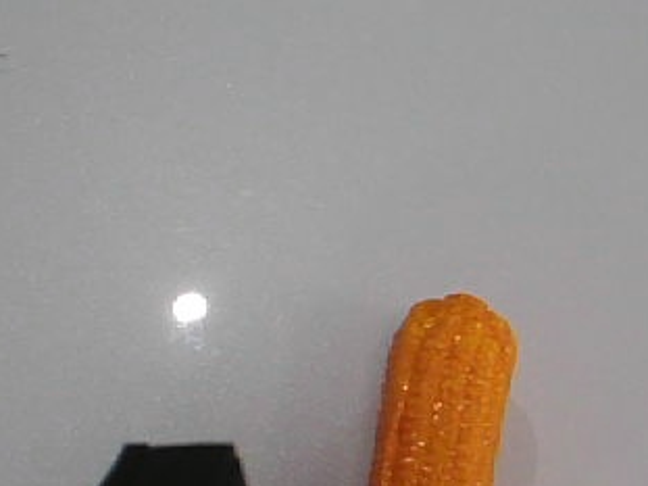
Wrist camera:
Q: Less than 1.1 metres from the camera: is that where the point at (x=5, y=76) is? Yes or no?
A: Yes
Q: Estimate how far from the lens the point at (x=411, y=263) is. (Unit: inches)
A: 16.9
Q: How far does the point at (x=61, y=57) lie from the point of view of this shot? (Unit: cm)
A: 50.4
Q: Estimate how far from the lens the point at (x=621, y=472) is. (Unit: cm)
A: 37.3
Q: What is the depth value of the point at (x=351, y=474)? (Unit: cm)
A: 37.9
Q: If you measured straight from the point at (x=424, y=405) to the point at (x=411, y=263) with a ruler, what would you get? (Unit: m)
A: 0.094
